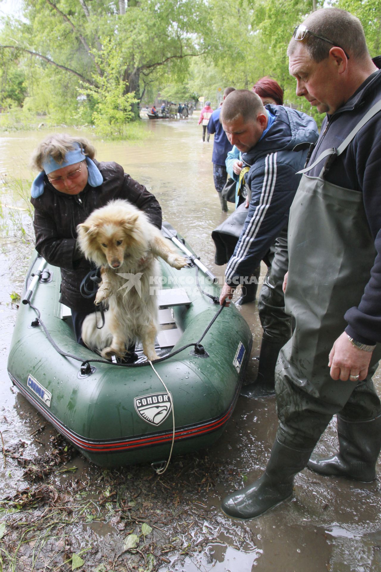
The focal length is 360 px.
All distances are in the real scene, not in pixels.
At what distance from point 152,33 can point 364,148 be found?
23.5 metres

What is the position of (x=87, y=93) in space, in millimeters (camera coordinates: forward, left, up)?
(18953, 5384, 10017)

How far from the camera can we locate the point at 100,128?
17.0 meters

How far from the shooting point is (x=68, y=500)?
2266mm

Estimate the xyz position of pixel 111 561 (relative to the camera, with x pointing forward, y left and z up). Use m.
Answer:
(1.93, 0.42, -1.46)

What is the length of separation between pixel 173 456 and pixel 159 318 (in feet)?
4.33

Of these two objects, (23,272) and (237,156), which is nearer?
(237,156)

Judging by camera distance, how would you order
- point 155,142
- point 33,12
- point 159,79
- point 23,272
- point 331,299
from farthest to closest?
point 159,79 → point 33,12 → point 155,142 → point 23,272 → point 331,299

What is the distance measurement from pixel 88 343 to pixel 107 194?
128 cm

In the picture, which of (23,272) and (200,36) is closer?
(23,272)

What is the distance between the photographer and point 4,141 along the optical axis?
706 inches

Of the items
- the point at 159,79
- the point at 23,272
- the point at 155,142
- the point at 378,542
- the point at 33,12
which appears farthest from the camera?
the point at 159,79

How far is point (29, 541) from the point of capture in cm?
203

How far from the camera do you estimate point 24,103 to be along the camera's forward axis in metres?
24.2

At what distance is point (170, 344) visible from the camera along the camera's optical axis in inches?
141

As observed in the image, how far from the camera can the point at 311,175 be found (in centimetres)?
155

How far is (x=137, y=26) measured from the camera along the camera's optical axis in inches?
790

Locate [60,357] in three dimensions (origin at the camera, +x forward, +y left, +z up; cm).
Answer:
(263, 94, -52)

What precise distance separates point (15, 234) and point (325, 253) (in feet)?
21.1

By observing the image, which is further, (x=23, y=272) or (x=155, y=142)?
(x=155, y=142)

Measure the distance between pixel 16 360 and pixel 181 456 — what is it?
1.49m

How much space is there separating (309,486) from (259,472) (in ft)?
1.06

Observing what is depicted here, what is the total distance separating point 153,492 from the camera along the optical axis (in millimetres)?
2305
